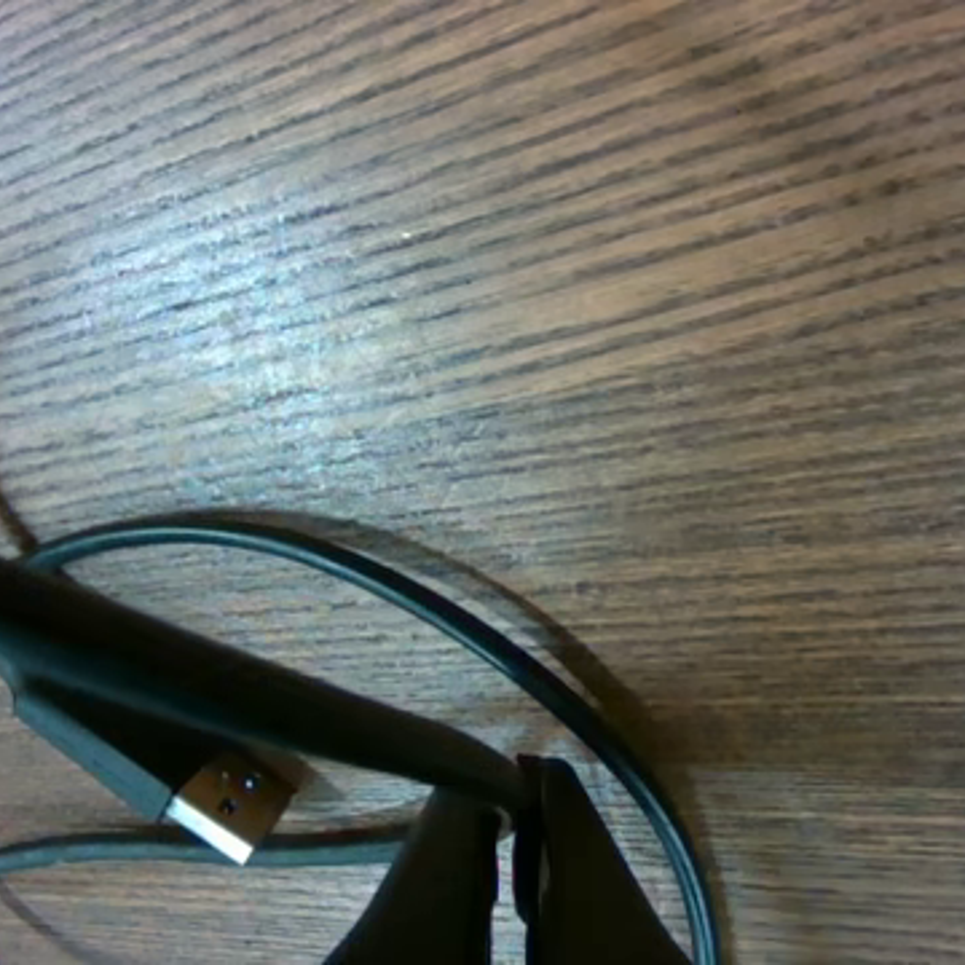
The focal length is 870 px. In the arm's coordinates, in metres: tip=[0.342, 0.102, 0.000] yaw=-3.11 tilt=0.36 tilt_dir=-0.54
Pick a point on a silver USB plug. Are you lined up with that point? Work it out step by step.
Silver USB plug: pixel (237, 802)
Going straight down, the gripper lands at: (544, 742)
Gap right in the picture ≈ -0.038 m
Gap up in the picture ≈ -0.011 m
Picture right, in the arm's axes = (cos(yaw), sin(yaw)) = (cos(-3.11), sin(-3.11)) = (-1.000, -0.032)
Picture up, in the arm's axes = (-sin(yaw), cos(yaw)) = (0.032, -1.000)
Move = gap right × picture right + gap up × picture up = -0.038 × (-1.000, -0.032) + (-0.011) × (0.032, -1.000) = (0.038, 0.012) m
Goal = tip + move = (0.342, 0.102) + (0.038, 0.012) = (0.380, 0.114) m
Distance to move = √(0.038² + 0.012²) = 0.040 m
Lined up (within 0.02 m)? 0.040 ≥ 0.02, so no
